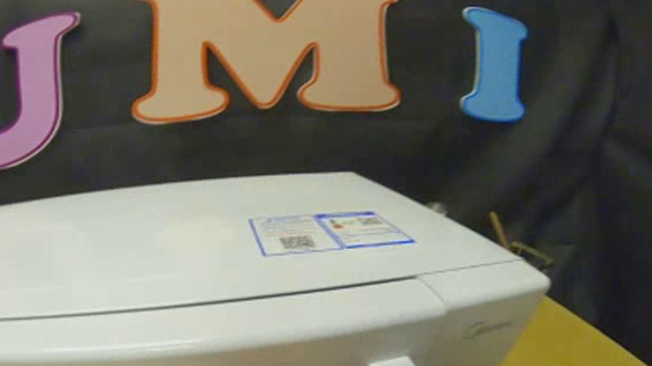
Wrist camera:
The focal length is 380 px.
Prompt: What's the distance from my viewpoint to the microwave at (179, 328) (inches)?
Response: 4.9 in.

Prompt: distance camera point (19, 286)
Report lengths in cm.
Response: 13.7 cm.

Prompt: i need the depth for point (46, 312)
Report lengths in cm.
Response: 12.1 cm.

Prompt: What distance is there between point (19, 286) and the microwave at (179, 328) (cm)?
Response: 10.5 cm.

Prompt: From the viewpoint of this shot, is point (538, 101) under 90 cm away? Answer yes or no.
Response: Yes.

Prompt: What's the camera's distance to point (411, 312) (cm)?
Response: 15.1 cm.

